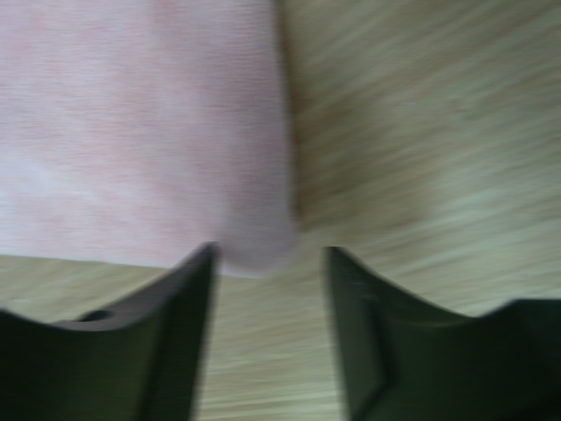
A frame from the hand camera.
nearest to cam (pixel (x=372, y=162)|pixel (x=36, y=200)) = pixel (x=372, y=162)
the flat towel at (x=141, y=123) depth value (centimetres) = 14.5
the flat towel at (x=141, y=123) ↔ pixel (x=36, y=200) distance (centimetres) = 8.8
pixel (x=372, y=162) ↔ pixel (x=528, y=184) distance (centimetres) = 5.6
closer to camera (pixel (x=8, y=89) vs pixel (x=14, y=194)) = pixel (x=8, y=89)
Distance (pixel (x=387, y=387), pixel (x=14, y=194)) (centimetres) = 21.0
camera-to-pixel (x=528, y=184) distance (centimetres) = 12.3
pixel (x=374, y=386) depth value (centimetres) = 7.9
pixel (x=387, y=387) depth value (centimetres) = 7.1
